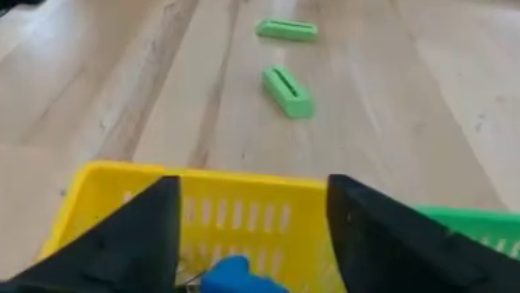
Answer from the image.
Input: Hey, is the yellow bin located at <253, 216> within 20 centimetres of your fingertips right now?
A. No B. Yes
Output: B.
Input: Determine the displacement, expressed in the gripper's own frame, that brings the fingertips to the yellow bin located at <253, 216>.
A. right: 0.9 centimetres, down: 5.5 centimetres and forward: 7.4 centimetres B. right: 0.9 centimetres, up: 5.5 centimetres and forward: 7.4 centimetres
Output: A.
